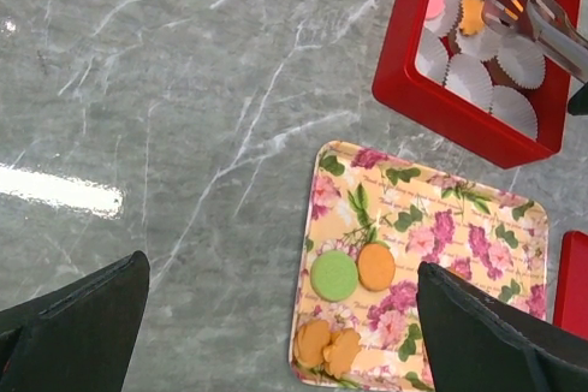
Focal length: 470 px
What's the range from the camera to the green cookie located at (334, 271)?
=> Roughly 41.4 cm from the viewpoint.
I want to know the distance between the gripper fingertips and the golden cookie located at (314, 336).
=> It's 25.1 cm.
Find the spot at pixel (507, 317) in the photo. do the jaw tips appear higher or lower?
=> The jaw tips are higher in the photo.
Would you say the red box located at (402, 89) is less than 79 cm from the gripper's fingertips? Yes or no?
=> Yes.
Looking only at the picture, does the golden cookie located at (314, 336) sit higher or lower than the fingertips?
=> The golden cookie located at (314, 336) is lower in the picture.
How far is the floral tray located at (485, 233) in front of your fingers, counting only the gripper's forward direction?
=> Roughly 22.5 cm.
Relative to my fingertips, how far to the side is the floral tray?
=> 20.1 cm right, more or less.
